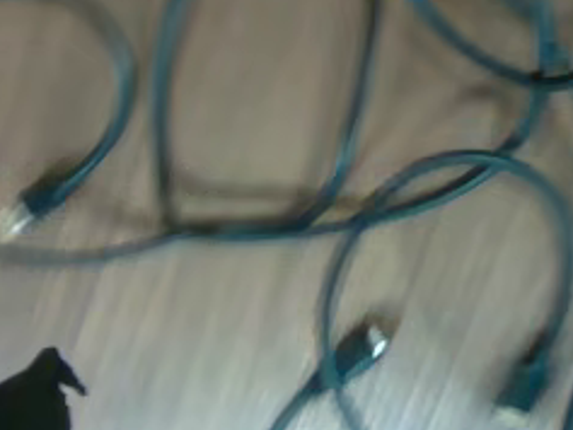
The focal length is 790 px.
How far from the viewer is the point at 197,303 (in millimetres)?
383

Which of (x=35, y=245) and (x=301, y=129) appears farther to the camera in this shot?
(x=35, y=245)

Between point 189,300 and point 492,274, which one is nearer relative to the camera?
point 492,274

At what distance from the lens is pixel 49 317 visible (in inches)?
16.57

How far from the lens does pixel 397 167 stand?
333mm

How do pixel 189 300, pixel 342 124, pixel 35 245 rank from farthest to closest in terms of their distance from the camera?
1. pixel 35 245
2. pixel 189 300
3. pixel 342 124

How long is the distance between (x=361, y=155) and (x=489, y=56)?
7.0 cm

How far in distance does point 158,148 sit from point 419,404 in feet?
0.549

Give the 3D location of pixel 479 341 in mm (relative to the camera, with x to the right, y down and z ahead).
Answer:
(81, 53, 325)

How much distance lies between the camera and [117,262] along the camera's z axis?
40.0 centimetres

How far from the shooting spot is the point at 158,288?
1.286ft

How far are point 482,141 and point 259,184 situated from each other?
0.104 meters

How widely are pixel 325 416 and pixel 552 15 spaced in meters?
0.200

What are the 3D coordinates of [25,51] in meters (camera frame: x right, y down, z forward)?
(-0.126, -0.082, 0.413)

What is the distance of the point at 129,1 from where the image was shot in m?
0.384

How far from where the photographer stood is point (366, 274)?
0.345 meters

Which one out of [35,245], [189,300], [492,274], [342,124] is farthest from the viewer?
[35,245]

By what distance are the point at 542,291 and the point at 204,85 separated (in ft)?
0.584

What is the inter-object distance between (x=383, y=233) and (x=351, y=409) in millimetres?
79

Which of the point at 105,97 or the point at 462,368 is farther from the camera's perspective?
the point at 105,97

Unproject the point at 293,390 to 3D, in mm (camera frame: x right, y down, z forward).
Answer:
(6, 77, 366)

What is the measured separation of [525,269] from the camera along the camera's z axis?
313mm

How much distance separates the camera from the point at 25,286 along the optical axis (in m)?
0.426
